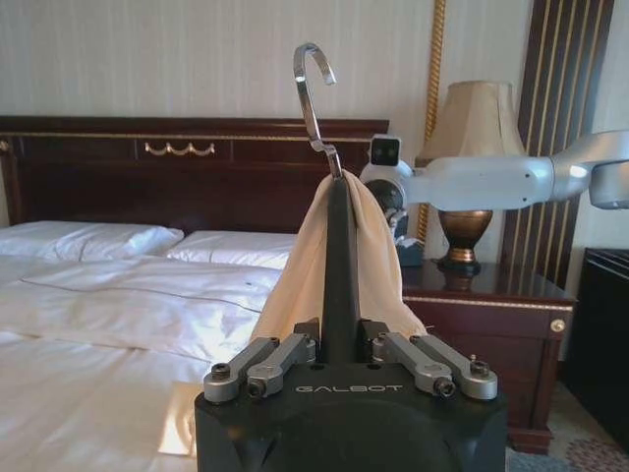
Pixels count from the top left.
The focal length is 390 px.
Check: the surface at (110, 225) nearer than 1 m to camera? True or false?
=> false
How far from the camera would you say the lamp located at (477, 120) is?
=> The depth is 1.39 m.
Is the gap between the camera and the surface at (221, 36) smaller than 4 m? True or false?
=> true
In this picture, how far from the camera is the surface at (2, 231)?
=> Looks like 1.72 m.
